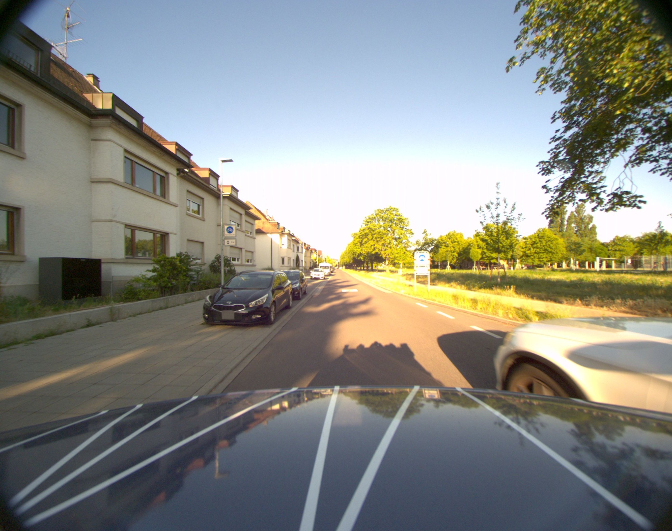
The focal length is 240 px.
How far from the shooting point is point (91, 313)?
20.4ft

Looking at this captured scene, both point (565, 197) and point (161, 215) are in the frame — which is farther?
point (161, 215)

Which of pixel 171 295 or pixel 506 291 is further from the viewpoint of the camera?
pixel 506 291

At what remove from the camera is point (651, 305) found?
633 centimetres

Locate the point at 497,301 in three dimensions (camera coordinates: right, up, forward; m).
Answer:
(5.39, -1.13, 7.96)

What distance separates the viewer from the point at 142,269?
10.2 meters

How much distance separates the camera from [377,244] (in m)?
42.9

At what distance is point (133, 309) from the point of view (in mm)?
7133

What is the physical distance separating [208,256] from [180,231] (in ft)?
10.7

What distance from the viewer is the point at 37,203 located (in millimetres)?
7209

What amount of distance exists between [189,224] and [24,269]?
26.4ft

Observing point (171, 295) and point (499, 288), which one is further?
point (499, 288)

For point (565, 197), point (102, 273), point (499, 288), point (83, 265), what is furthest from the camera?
point (499, 288)

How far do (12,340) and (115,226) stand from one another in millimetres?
5845

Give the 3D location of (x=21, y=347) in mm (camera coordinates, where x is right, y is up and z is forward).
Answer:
(-6104, -1525, 4565)

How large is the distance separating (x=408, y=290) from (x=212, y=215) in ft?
48.1

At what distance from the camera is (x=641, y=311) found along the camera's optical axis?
6.37 metres

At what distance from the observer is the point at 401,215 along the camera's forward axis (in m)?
42.7

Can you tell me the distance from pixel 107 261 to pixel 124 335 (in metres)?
5.06

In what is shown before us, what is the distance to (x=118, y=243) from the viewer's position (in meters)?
9.12

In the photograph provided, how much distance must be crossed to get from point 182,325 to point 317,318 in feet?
12.8

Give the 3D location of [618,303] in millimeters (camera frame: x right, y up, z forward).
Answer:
(8109, -1023, 6810)

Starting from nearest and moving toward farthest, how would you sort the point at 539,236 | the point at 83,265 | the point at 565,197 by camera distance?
the point at 565,197 → the point at 83,265 → the point at 539,236
